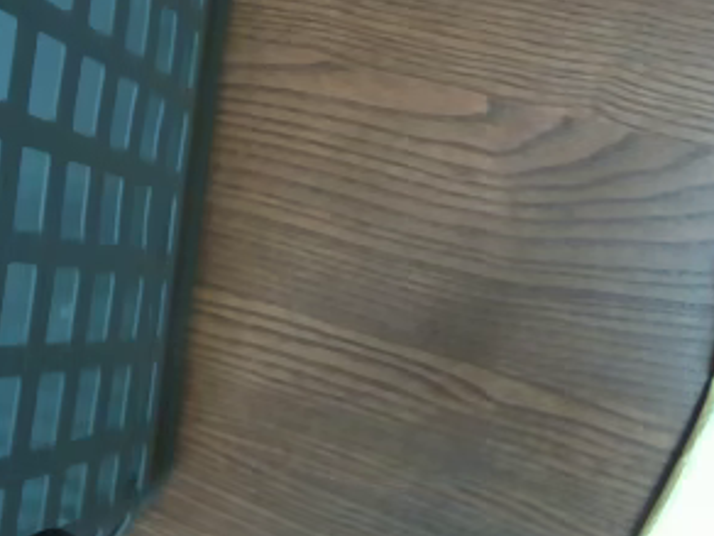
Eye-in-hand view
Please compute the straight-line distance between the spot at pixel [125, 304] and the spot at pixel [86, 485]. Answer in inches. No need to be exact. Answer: Around 3 in, point to point.
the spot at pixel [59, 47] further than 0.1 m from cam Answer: Yes
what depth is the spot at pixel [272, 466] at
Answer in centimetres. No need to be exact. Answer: About 39 cm from the camera.
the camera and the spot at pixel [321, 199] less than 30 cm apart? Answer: No
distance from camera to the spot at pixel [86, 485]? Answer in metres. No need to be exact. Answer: The spot at pixel [86, 485] sits about 0.32 m away.
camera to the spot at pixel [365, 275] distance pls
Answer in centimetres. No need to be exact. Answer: 38 cm.
